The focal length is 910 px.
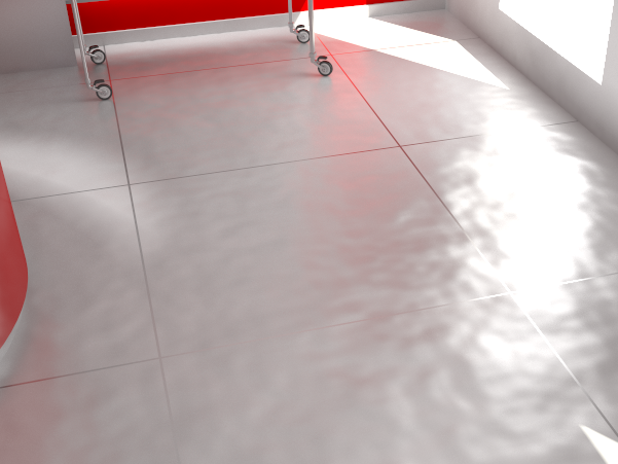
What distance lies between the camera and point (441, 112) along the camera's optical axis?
5.51m

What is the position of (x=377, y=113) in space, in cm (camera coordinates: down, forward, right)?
(-71, 553, 42)

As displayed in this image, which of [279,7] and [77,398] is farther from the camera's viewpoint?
[279,7]

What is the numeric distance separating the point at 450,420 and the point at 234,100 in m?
3.11

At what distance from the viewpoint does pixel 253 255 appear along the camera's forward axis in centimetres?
423

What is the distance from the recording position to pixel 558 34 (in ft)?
18.8

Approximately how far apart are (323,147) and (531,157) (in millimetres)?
1152

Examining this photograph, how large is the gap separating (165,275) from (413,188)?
4.56ft

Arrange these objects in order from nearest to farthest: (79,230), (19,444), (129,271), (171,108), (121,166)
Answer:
(19,444)
(129,271)
(79,230)
(121,166)
(171,108)

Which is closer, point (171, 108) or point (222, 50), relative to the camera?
point (171, 108)

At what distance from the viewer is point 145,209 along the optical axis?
4638mm

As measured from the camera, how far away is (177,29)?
22.2 ft

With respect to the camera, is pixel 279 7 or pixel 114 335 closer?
pixel 114 335

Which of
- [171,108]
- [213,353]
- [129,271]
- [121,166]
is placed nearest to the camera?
[213,353]

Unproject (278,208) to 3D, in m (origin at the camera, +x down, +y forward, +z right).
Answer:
(-0.12, 4.59, -0.15)

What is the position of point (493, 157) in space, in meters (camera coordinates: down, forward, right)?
(-0.41, 4.98, 1.01)

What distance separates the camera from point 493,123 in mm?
5351

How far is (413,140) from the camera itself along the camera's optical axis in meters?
5.20

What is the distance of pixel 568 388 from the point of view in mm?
3348

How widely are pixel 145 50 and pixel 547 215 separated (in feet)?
11.1

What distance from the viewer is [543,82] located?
5.71 m

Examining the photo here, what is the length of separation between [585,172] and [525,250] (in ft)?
2.89

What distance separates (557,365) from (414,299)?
0.69 meters
